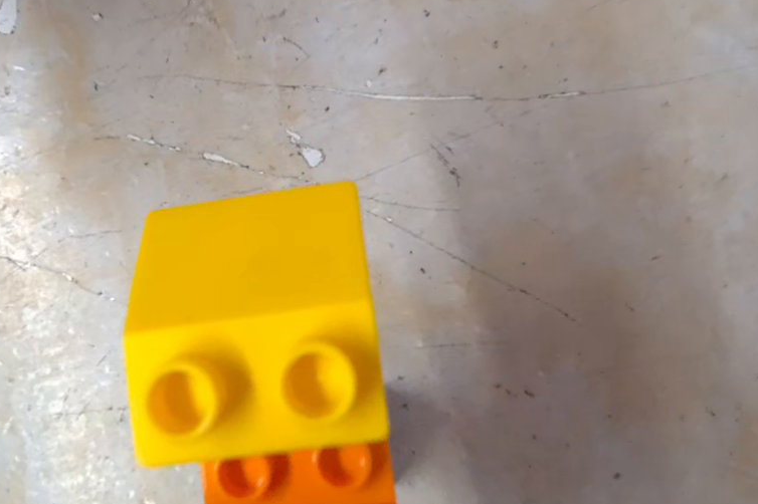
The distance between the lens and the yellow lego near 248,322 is 8.1cm.
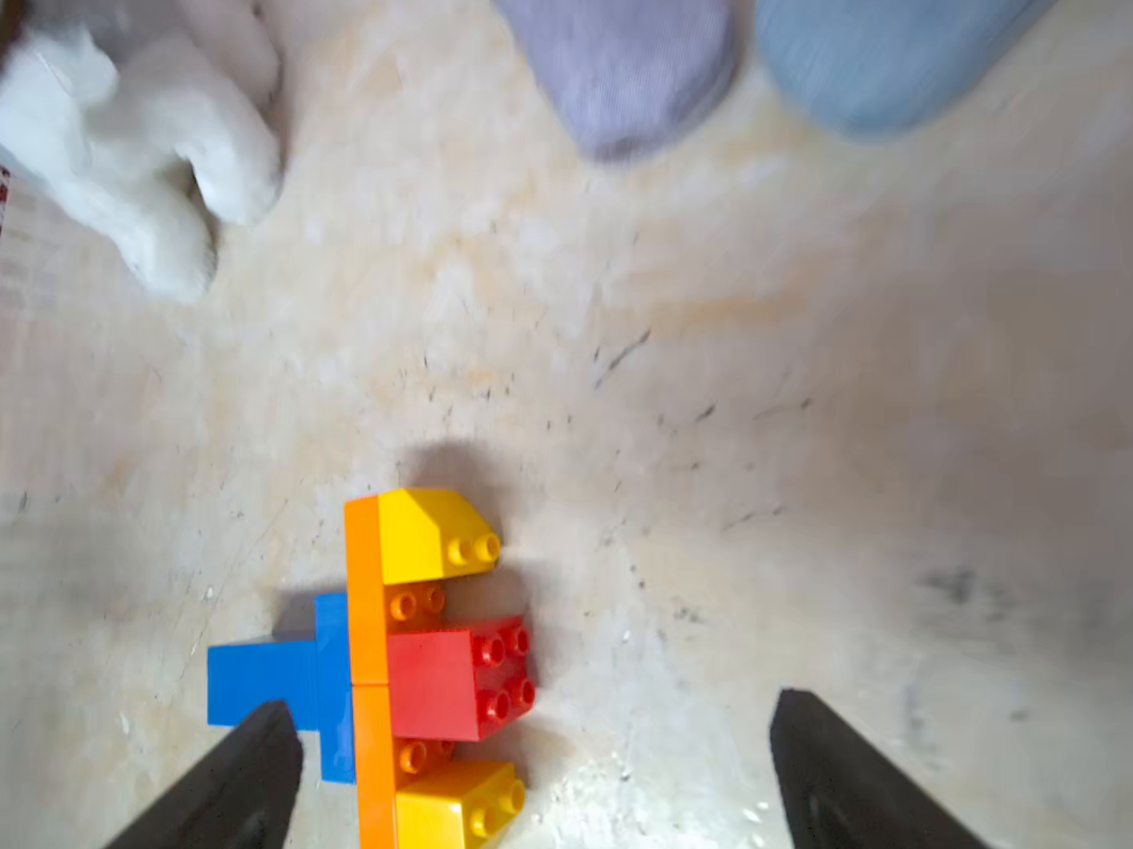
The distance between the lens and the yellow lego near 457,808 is 17.1cm.
